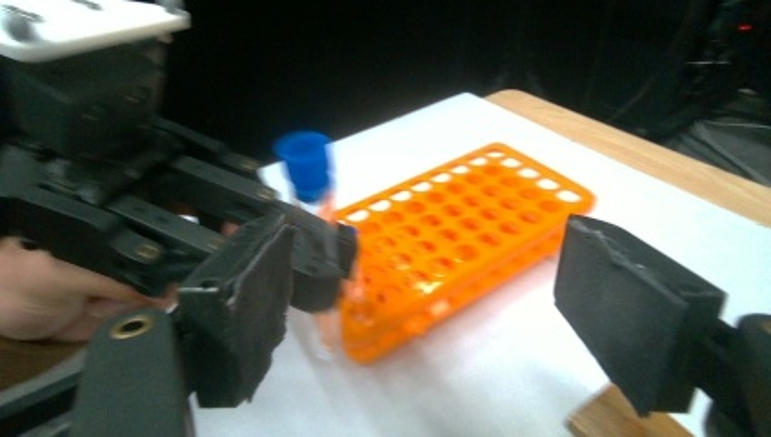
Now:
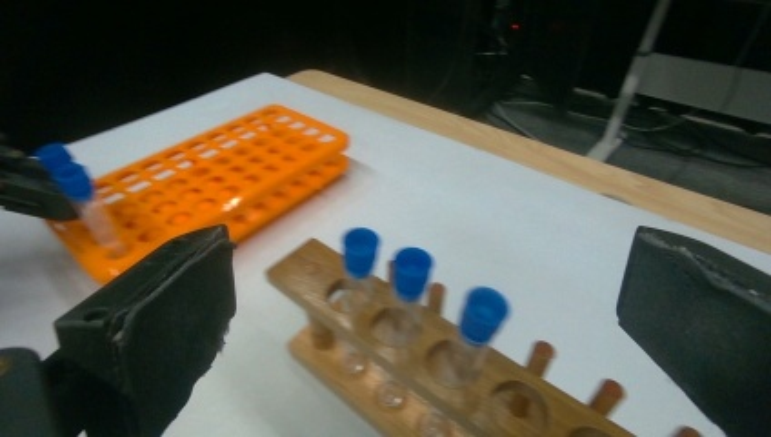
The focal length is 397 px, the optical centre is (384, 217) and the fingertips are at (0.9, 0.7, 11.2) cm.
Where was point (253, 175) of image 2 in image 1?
[489, 235]
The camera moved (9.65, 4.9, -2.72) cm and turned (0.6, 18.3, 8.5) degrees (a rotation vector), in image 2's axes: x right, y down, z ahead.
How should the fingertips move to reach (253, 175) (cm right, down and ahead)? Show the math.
Match in image 1: (489, 235)
Lens distortion: small
Without the rotation = (489, 235) rotated by (-0.6, -18.3, -8.5) degrees = (362, 233)
Disparity in x = 362 - 253 = 109 px
Pixels from centre = 362 - 384 = -22 px
Depth = (focal length * move right - pixels from centre * move ahead) / disparity = (397 * 9.65 - (-22) * (-2.72)) / 109 = (3831.05 - 59.84) / 109 = 3771.21 / 109 = 34.6 cm
Right of the camera = (x - centre x) * depth / focal length = (253 - 384) * 34.6 / 397 = -11.4 cm
Down from the camera = (y - centre y) * depth / focal length = (175 - 217) * 34.6 / 397 = -3.7 cm
Offset = (right, down, depth) - fingertips = (-11.4, -3.7, 34.6) - (0.9, 0.7, 11.2) = (-12.3, -4.4, 23.4) cm
Between the fingers? no
